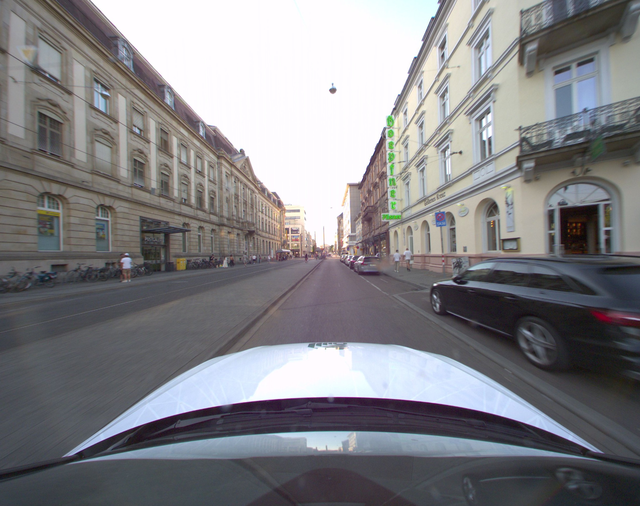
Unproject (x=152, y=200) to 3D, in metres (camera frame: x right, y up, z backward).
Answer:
(-16.58, 4.85, -23.09)

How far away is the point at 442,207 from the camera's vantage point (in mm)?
15336

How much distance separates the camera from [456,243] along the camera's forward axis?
13572 mm

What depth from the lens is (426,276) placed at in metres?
14.3

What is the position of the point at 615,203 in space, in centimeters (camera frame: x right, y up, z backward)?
(953, 156, -784)

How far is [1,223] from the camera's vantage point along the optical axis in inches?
486

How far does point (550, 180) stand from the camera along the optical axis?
8547 mm

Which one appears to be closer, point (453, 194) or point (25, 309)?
point (25, 309)

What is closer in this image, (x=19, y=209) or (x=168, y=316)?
(x=168, y=316)

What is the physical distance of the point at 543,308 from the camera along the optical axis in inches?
118

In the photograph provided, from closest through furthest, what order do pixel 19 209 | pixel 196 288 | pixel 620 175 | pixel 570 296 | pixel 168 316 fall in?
pixel 570 296 → pixel 168 316 → pixel 620 175 → pixel 196 288 → pixel 19 209

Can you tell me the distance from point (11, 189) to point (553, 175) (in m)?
25.1

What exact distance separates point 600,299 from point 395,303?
5210mm

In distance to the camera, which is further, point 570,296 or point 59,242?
point 59,242

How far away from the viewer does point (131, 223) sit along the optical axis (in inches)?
804

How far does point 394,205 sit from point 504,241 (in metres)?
14.2

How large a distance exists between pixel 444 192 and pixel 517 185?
234 inches

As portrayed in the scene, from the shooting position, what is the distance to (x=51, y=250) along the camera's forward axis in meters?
15.1

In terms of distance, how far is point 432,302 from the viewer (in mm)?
6199

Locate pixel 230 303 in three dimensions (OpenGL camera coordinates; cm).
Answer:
(-268, -148, -687)

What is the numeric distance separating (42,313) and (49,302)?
2752 mm

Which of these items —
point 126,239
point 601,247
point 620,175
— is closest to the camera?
point 620,175

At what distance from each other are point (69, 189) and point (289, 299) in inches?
706
